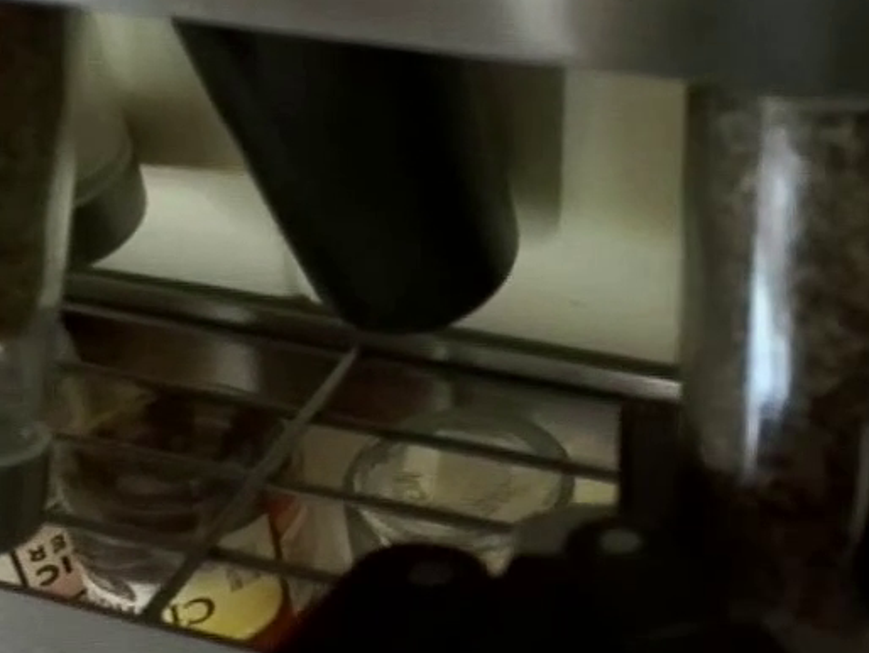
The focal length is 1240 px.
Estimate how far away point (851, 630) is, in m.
0.138
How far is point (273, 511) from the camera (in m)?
0.220
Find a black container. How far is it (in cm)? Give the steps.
Location: (372, 154)
Endpoints: (266, 199), (463, 94)
Span in pixels = sqrt((463 - 266)**2 + (199 - 94)**2) = 223 px
Real span ~ 3.4 cm
Distance from the camera = focal length * real span / span in pixels = 1240 * 3.4 / 223 = 18.9 cm
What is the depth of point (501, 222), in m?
0.206
